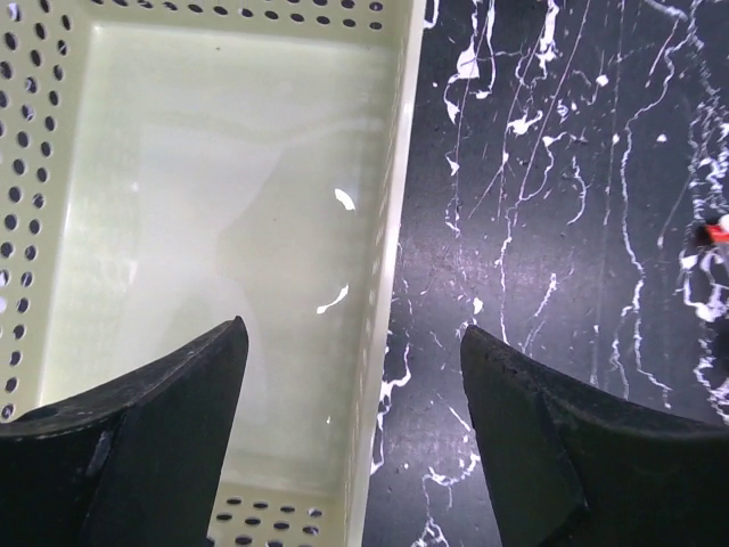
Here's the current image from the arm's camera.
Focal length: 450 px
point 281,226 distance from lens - 26.5 cm.
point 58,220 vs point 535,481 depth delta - 18.2 cm.
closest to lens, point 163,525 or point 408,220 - Point 163,525.
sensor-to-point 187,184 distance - 26.8 cm.
